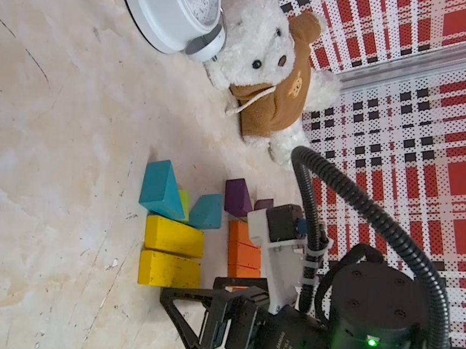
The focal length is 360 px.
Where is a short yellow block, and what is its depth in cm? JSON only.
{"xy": [174, 238], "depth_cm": 36.5}
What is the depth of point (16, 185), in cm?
23.7
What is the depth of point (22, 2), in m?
0.249
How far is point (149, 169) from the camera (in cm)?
35.1
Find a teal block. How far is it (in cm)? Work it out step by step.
Position in the image: (160, 192)
Edges: (139, 198), (178, 189)
Size in the image = sqrt((178 - 139)^2 + (198 - 189)^2) = 40 px
Actual size: about 3.8 cm
Depth = focal length * actual size / size in the image = 360 * 3.8 / 40 = 34.2 cm
